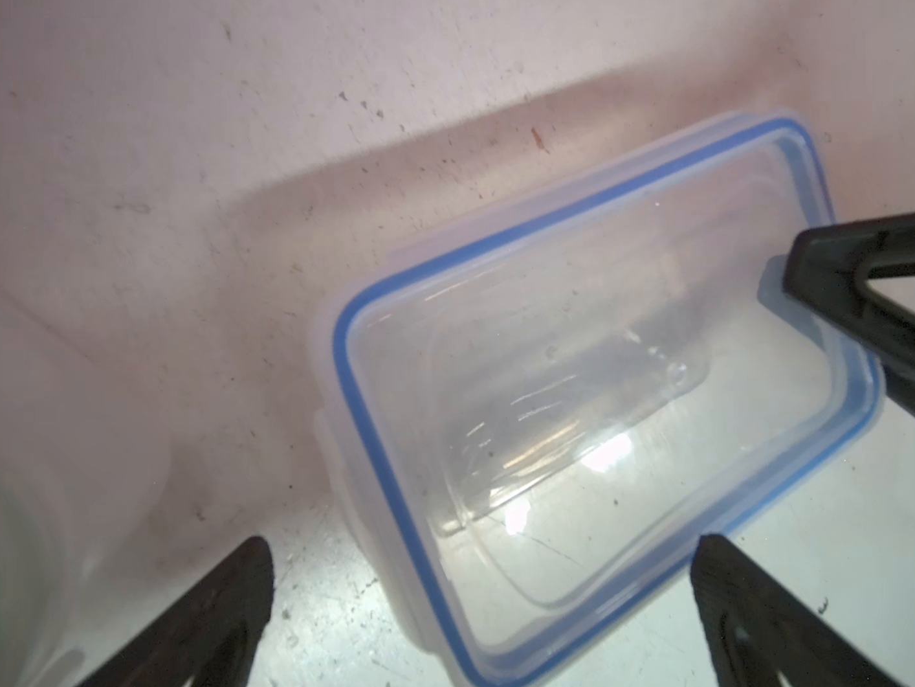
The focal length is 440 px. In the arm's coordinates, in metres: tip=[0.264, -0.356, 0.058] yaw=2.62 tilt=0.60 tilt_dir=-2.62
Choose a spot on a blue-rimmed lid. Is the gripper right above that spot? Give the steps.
Blue-rimmed lid: pixel (593, 386)
Spot straight below the gripper: (434, 495)
Offset right in the image ≈ 0.058 m
Offset up in the image ≈ 0.030 m
Image right, in the arm's axes = (cos(yaw), sin(yaw)) = (cos(2.62), sin(2.62)) = (-0.867, 0.498)
Image up, in the arm's axes = (-sin(yaw), cos(yaw)) = (-0.498, -0.867)
Move = offset right × image right + offset up × image up = 0.058 × (-0.867, 0.498) + 0.030 × (-0.498, -0.867) = (-0.065, 0.003) m
New position = tip + move = (0.264, -0.356) + (-0.065, 0.003) = (0.199, -0.353) m
Distance to move = √((-0.065)² + 0.003²) = 0.065 m
Lined up (within 0.02 m)? 0.065 ≥ 0.02, so no
